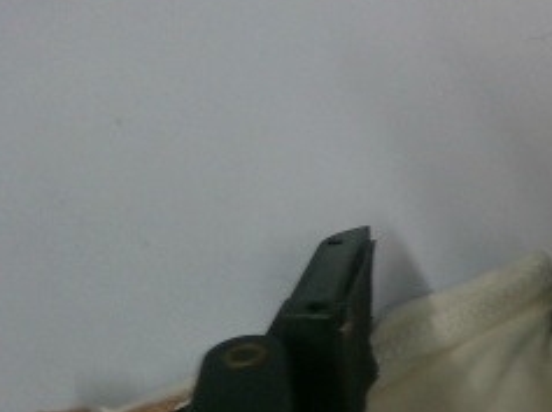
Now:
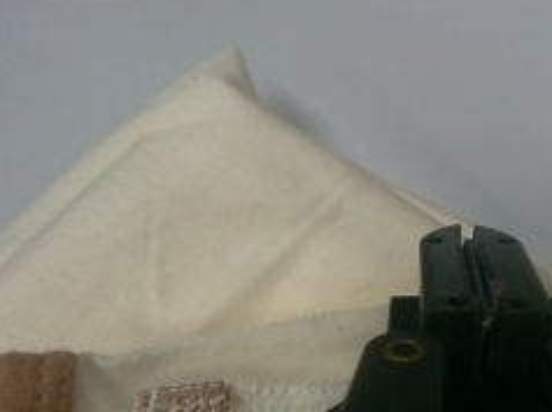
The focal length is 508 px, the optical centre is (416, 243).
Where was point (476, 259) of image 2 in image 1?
on the gripper
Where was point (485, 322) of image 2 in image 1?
on the gripper
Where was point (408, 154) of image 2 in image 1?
out of view
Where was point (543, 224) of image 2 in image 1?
out of view
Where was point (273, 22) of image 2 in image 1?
out of view
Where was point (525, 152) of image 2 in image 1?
out of view
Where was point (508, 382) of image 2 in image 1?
on the gripper
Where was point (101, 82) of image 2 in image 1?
out of view
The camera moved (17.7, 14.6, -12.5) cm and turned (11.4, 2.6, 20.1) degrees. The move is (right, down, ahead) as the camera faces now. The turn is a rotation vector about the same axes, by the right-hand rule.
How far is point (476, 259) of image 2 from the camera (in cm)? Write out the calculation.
In image 1: it moves with the camera, so can't triangulate
Depth by eye ≈ 9.5 cm
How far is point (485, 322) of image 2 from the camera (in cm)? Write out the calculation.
In image 1: it moves with the camera, so can't triangulate
Depth by eye ≈ 7.9 cm
